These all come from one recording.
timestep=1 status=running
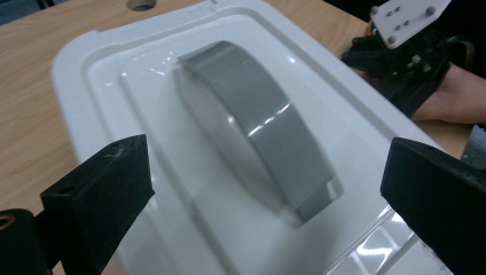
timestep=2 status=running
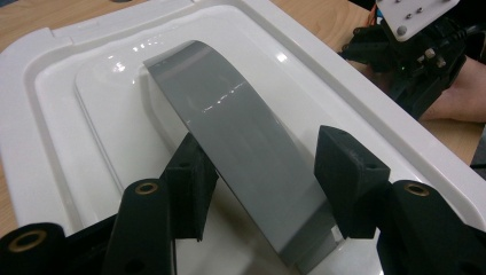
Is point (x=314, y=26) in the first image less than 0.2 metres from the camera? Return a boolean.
false
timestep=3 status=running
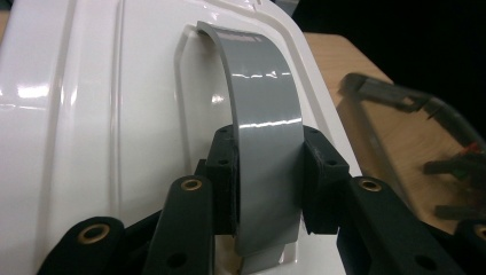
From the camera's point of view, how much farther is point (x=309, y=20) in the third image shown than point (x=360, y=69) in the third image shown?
roughly 0.494 metres
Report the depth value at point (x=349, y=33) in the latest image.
roughly 0.940 metres
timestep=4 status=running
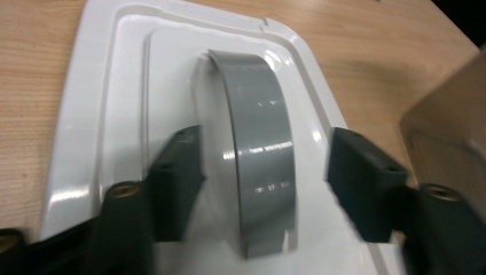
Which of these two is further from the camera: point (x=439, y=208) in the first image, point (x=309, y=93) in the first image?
point (x=309, y=93) in the first image
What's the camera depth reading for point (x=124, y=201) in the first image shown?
roughly 0.073 metres
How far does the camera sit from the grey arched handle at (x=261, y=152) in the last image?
roughly 0.102 metres
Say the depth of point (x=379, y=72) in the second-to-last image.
roughly 0.616 metres
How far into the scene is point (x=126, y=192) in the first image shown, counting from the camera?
roughly 0.073 metres
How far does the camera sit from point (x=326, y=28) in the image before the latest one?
roughly 1.018 metres
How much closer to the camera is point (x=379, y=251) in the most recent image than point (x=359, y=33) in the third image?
0.767 metres
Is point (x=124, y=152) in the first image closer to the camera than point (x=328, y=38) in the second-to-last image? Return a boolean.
true
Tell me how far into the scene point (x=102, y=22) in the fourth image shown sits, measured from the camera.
roughly 0.158 metres
